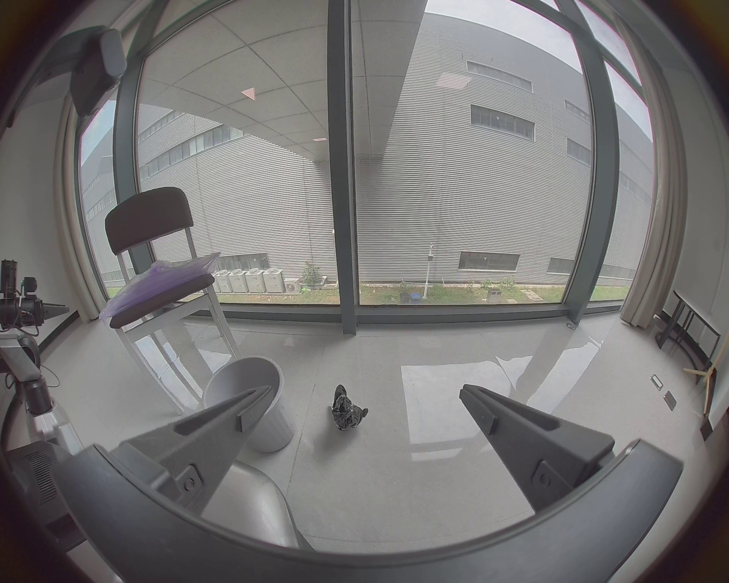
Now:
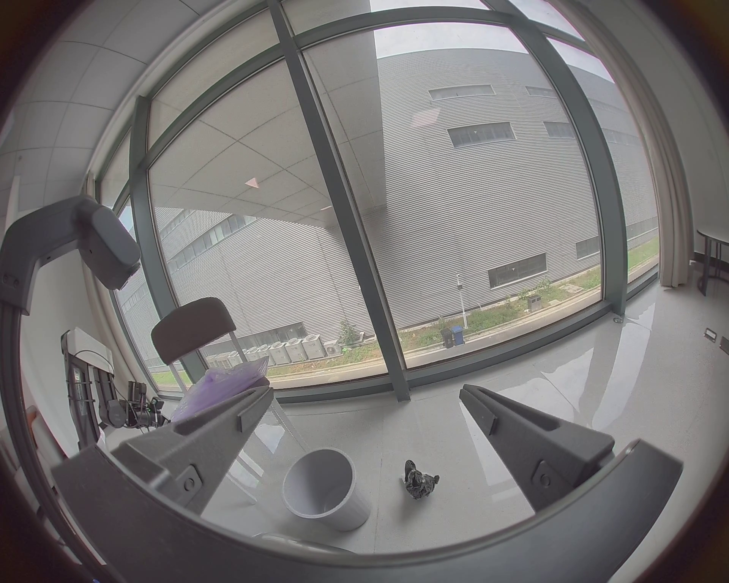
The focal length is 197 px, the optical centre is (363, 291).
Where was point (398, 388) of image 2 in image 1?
[346, 321]
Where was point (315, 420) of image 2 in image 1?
[257, 337]
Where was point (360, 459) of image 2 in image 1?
[293, 378]
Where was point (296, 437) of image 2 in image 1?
[232, 346]
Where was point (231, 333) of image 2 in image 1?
[188, 232]
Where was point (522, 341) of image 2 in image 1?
[476, 310]
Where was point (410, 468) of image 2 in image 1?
[340, 393]
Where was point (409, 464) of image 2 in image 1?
[340, 388]
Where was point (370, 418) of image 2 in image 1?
[312, 344]
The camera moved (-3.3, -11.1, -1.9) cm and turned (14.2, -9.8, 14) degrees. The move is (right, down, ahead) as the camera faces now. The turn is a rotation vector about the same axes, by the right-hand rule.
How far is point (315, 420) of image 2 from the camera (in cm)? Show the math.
Same point in image 1: (257, 337)
Lens distortion: too large to triangulate
Depth by eye ~ 92.1 cm
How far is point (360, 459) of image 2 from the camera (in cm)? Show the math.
Same point in image 1: (293, 378)
Lens distortion: too large to triangulate
Depth by eye ~ 64.2 cm
